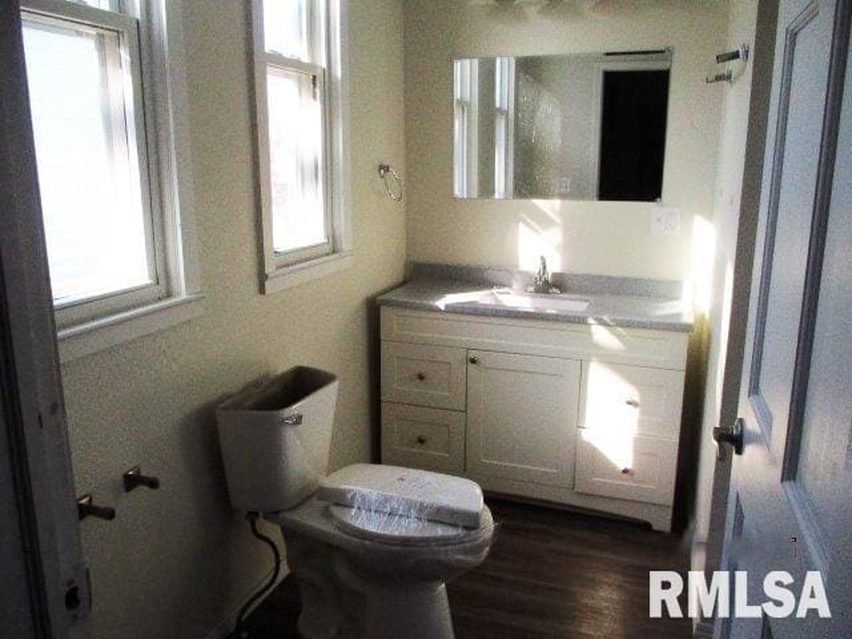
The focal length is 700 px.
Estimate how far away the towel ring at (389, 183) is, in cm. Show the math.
Endpoints: (383, 163), (400, 201)
True size: about 18.1 cm
Apparent size = sqrt((400 - 383)^2 + (201 - 163)^2) = 42 px
Distance = focal length * true size / apparent size = 700 * 18.1 / 42 = 301.7 cm
